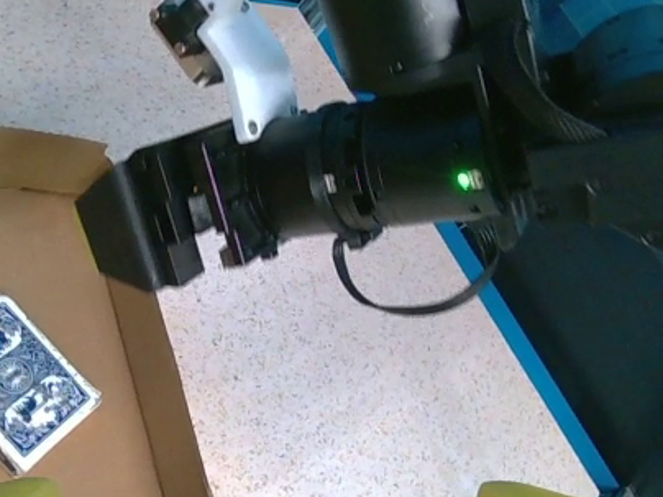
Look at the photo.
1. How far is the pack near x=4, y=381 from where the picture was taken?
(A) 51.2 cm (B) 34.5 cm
B
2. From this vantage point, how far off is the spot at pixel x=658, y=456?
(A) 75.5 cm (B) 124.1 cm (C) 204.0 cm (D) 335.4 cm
A
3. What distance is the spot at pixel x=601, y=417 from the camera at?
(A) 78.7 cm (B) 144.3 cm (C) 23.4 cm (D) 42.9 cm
A
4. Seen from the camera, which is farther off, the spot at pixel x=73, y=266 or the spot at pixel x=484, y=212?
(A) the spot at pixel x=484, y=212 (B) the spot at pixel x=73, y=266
B
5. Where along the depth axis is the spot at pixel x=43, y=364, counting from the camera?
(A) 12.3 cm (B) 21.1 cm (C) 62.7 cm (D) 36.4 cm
D
